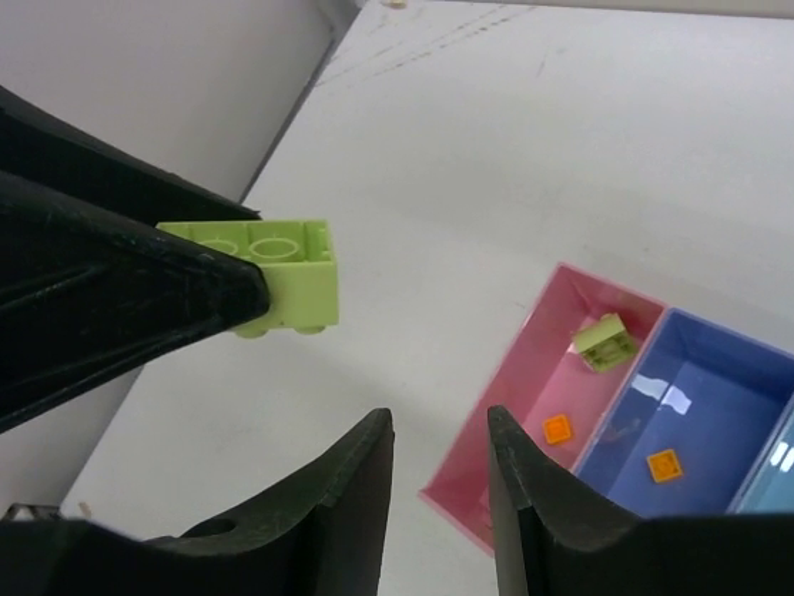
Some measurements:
To get to the blue bin @ [707, 395], must the pink bin @ [543, 378] move right or left in the picture? -> Right
So if the arm pushes the gripper 0.2 m forward, do the fingertips end up past the pink bin @ [543, 378] or not? -> Yep
Is the gripper's fingertip position past the blue bin @ [707, 395] after moving 0.06 m forward? -> Nope
